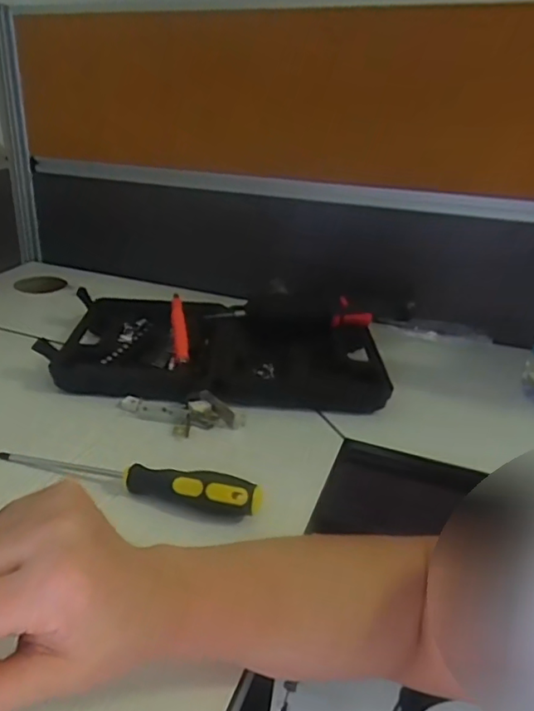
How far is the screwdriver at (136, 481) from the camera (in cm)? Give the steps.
Edge pixels: (0, 452), (261, 503)
Actual size across the line of sight ~ 20.5 cm
Apparent size = sqrt((261 - 0)**2 + (503 - 452)**2) = 266 px
Focal length ~ 570 px
Distance from the camera = focal length * actual size / apparent size = 570 * 20.5 / 266 = 43.9 cm
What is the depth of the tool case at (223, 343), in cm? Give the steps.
Edge pixels: (32, 345), (386, 368)
Actual size across the line of sight ~ 40.2 cm
Apparent size = sqrt((386 - 32)**2 + (368 - 345)**2) = 355 px
Distance from the camera = focal length * actual size / apparent size = 570 * 40.2 / 355 = 64.5 cm
